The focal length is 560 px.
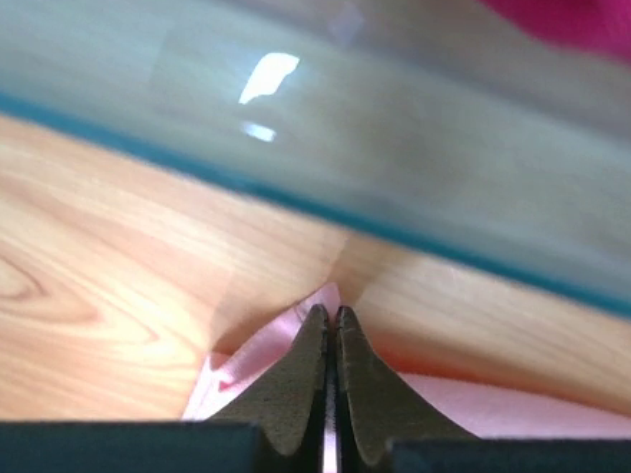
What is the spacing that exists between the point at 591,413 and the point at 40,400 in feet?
0.596

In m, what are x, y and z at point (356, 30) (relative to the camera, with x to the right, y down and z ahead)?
(0.008, -0.042, 0.114)

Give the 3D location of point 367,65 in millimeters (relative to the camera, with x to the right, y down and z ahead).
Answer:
(11, -36, 118)

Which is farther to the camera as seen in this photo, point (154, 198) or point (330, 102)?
point (154, 198)

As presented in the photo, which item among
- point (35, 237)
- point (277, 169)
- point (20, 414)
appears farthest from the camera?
point (20, 414)

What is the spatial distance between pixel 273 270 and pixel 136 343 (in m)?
0.055

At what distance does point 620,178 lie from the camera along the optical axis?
12.1cm

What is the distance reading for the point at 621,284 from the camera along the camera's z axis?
0.444 feet

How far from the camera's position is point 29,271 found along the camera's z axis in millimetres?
166

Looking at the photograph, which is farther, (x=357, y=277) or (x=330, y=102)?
(x=357, y=277)

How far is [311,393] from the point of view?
8.9cm

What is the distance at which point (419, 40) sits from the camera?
113 mm

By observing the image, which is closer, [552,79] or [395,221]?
[552,79]

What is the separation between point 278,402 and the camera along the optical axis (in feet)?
0.277

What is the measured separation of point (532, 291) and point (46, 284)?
0.451 ft

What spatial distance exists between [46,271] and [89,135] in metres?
0.050

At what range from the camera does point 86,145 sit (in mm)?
140

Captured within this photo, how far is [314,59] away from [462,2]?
3.2 centimetres

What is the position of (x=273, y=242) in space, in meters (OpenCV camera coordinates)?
(-0.011, 0.002, 0.146)

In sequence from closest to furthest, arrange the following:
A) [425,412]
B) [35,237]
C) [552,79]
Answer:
1. [425,412]
2. [552,79]
3. [35,237]

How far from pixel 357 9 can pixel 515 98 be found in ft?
0.123

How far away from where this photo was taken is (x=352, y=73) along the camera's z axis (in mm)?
119

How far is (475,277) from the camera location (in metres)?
0.141
